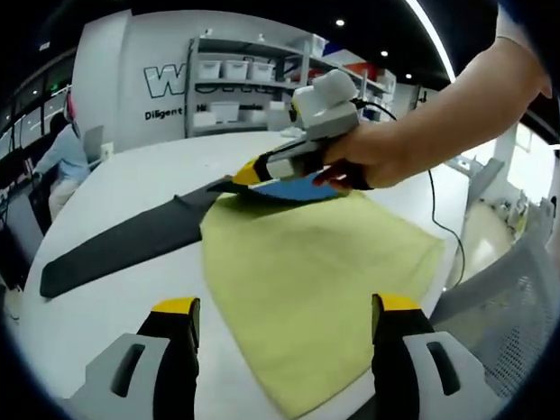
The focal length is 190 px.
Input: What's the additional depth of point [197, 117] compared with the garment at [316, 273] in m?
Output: The front-to-back separation from the garment at [316, 273] back to point [197, 117] is 1.602 meters.
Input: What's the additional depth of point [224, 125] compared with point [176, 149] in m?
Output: The front-to-back separation from point [176, 149] back to point [224, 125] is 1.278 meters.
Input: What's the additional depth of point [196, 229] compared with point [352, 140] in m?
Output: The front-to-back separation from point [352, 140] back to point [196, 229] is 0.074 meters.
